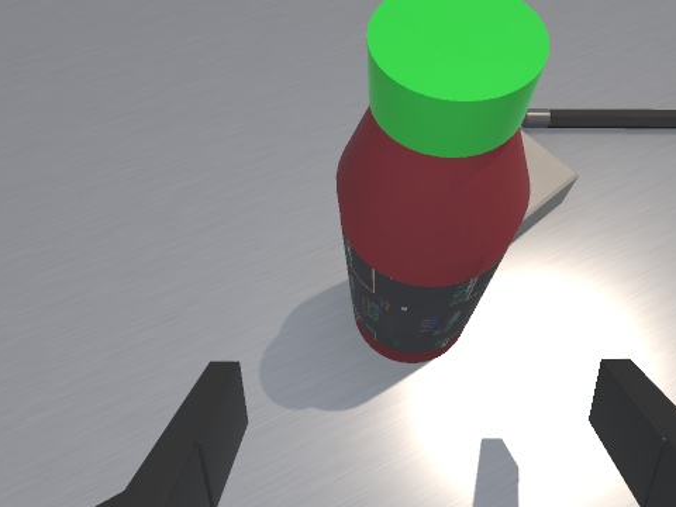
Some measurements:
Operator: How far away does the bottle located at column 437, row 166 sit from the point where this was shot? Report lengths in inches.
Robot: 3in
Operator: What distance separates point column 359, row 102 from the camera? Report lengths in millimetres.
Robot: 240mm
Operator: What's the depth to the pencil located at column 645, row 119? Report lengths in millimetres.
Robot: 211mm
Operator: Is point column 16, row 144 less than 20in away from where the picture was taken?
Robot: yes
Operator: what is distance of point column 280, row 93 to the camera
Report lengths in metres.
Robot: 0.25m
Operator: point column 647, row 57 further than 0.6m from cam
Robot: no
